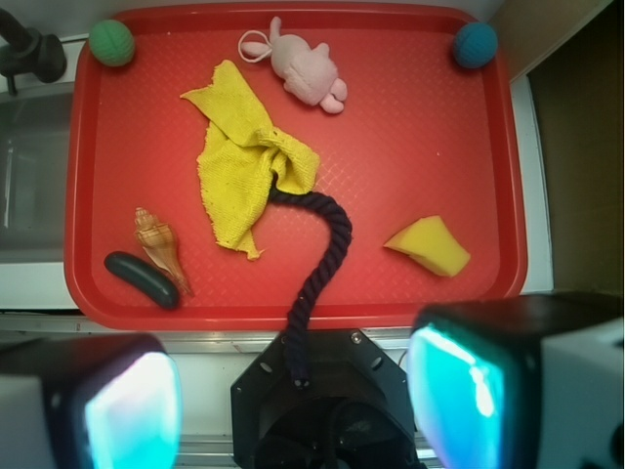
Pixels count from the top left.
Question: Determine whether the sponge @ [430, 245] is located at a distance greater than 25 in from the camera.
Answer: no

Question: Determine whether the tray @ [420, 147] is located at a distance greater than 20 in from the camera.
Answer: no

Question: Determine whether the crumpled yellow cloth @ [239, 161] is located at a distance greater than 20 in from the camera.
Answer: no

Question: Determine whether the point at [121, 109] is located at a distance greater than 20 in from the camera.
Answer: no

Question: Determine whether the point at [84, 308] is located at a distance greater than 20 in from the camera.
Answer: no

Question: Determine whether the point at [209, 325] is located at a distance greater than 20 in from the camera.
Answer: no

